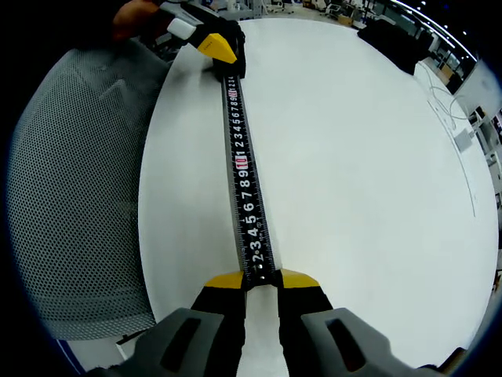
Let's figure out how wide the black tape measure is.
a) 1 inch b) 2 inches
a)
